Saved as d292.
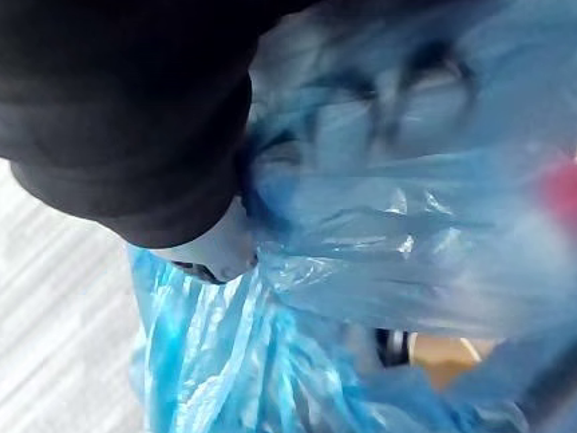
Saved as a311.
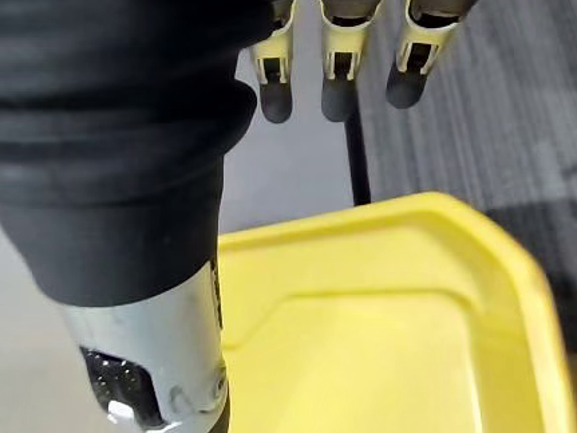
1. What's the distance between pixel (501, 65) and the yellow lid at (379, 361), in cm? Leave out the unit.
58.5
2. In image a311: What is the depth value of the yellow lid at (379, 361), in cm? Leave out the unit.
23.1
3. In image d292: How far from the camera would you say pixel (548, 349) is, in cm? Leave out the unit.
13.1
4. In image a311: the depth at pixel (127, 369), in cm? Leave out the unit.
5.5
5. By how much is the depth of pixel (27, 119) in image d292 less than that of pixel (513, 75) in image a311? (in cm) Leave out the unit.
53.9
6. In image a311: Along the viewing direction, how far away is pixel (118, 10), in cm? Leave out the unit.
3.7
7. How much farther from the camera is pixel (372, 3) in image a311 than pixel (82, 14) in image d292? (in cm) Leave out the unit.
4.3
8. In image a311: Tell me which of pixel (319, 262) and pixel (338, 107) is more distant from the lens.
pixel (319, 262)
